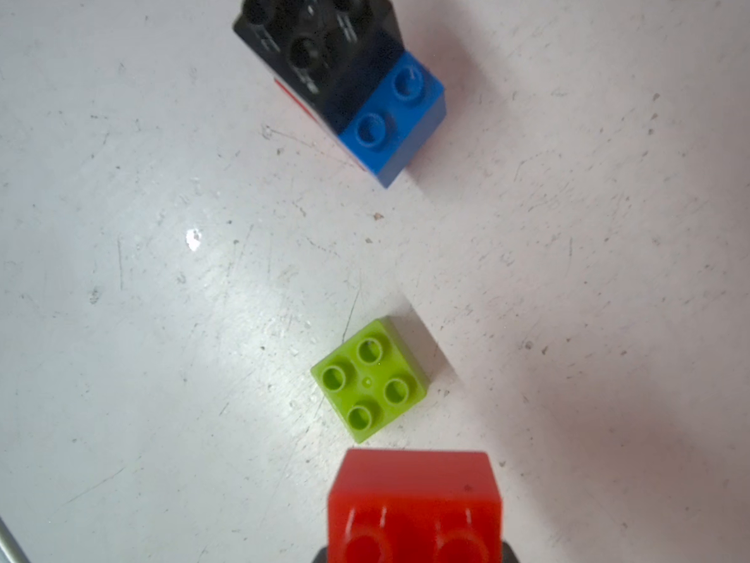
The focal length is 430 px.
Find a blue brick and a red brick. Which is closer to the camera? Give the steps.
Blue brick: at (396, 117), depth ~ 12.9 cm
Red brick: at (413, 538), depth ~ 8.0 cm
Depths: 8.0 < 12.9
Answer: red brick
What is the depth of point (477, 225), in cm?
16.6
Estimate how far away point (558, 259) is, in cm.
16.4
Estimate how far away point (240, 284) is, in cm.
17.9
